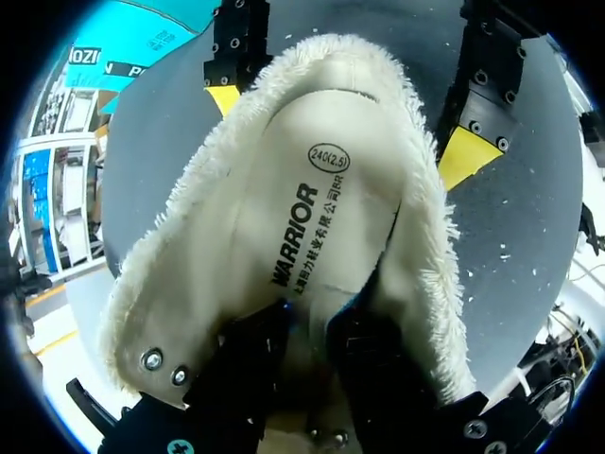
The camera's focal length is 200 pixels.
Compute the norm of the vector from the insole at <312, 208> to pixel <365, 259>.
About 1.3 inches.
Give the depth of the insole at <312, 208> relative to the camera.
About 3.5 inches.
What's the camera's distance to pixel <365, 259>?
About 3.4 inches.
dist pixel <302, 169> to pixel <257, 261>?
About 1.9 inches.
